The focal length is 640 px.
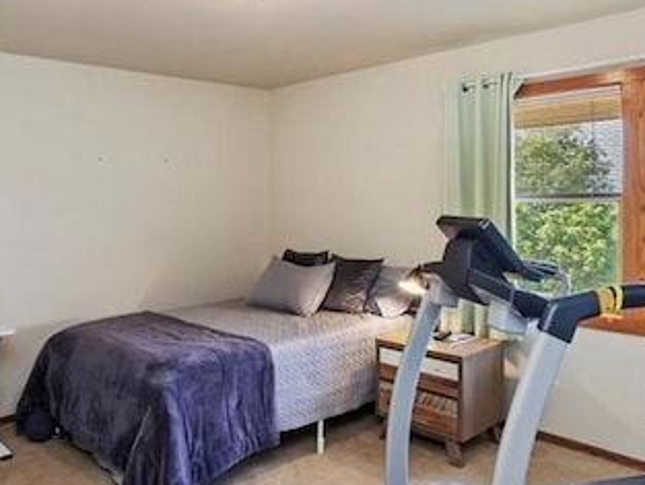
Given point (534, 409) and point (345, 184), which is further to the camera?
point (345, 184)

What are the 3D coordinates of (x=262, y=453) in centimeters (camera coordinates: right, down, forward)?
(-33, 114, 365)

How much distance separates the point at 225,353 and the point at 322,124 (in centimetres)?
230

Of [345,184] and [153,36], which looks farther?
[345,184]

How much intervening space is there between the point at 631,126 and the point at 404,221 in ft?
5.22

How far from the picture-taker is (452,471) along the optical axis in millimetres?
3422

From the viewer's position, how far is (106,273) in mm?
4524

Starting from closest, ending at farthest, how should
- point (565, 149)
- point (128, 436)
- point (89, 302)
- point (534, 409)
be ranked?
point (534, 409) < point (128, 436) < point (565, 149) < point (89, 302)

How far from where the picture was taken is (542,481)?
3.33 metres

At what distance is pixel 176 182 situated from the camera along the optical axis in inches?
192

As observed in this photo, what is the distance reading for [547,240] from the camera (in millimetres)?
3787

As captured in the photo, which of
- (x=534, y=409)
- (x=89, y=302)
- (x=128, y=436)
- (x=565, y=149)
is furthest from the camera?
(x=89, y=302)

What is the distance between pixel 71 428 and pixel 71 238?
4.33 feet

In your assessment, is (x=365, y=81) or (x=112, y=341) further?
(x=365, y=81)

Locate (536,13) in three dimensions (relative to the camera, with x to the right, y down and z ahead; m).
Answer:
(1.13, -1.21, 3.28)

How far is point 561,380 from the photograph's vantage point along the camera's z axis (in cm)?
369

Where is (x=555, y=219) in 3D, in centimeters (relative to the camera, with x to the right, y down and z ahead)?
(135, -14, 374)

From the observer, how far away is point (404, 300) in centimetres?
425

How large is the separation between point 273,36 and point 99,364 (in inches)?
80.5

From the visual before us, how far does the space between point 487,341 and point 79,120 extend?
3.02m

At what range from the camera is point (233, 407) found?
3.24 m

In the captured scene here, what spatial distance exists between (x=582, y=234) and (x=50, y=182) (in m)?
3.33

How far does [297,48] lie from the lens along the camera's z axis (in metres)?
3.94
